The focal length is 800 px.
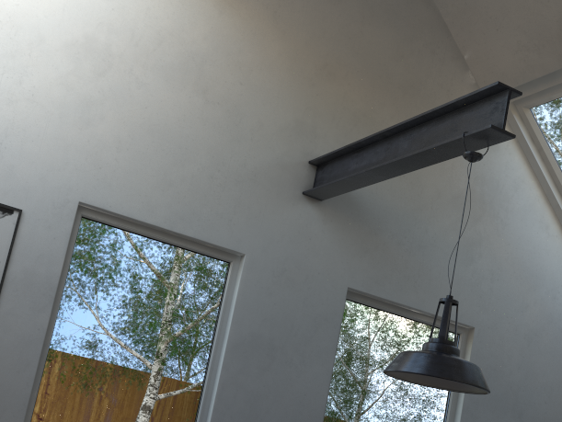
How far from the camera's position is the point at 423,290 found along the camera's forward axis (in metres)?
5.08

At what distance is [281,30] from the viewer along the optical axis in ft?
16.0

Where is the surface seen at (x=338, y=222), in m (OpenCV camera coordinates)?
(0.34, 0.08, 4.86)

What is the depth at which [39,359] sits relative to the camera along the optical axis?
3905mm

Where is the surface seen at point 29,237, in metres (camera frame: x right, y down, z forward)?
(-1.27, 0.13, 3.99)

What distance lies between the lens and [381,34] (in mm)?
5232

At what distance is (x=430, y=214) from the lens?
17.0 ft

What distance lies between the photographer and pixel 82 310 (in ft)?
13.6

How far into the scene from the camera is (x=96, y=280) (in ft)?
13.8

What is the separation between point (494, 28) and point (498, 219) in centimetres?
121

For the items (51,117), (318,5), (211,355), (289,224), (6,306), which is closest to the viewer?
(6,306)

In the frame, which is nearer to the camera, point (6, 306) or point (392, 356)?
point (6, 306)

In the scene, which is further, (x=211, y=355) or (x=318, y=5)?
(x=318, y=5)

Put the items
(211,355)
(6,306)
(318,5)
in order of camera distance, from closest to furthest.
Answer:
(6,306) → (211,355) → (318,5)

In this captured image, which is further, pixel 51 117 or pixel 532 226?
pixel 532 226

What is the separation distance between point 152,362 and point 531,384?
8.58 ft

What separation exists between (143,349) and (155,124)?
123 centimetres

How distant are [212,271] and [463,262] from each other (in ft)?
5.63

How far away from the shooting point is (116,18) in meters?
4.40

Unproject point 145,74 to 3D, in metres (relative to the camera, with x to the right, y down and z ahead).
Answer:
(-0.73, -0.74, 4.43)

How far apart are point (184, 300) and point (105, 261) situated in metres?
0.49

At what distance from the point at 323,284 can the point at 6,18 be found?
7.37 feet

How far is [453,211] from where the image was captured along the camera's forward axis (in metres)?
5.29
